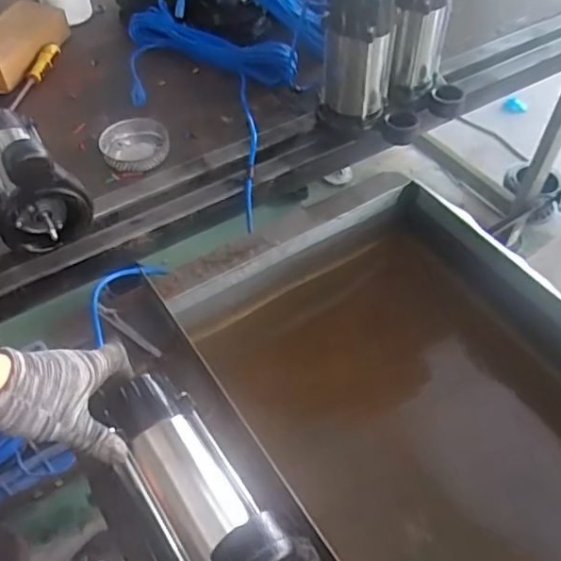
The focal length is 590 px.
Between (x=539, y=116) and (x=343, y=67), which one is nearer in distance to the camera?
(x=343, y=67)

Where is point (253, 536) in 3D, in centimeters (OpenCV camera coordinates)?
(-1.9, 17.3, 41.3)

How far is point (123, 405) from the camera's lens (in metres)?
0.557

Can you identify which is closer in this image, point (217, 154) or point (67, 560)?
point (217, 154)

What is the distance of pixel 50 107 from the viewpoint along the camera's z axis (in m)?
0.979

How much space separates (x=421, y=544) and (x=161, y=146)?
0.662 meters

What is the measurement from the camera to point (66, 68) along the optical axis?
1066 mm

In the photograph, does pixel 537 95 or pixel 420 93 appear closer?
pixel 420 93

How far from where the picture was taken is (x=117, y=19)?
3.712 feet

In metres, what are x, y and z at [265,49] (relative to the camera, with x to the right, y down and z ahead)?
(-0.026, -0.397, 0.985)

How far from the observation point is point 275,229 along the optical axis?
31.50 inches

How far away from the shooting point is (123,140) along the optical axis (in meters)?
0.915

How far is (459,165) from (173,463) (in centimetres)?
151.7

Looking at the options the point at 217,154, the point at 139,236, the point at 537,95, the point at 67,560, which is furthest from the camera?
the point at 537,95

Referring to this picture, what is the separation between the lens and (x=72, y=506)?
1347 millimetres

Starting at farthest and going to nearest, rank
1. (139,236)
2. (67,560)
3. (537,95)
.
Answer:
(537,95) → (67,560) → (139,236)

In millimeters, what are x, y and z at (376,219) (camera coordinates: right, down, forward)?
(141, -91, 865)

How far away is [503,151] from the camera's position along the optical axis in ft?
6.183

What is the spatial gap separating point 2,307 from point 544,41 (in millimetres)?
1065

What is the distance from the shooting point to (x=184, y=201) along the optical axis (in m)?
0.851

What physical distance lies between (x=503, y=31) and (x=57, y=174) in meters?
0.909

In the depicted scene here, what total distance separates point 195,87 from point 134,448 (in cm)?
68.6

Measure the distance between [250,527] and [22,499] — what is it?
982mm
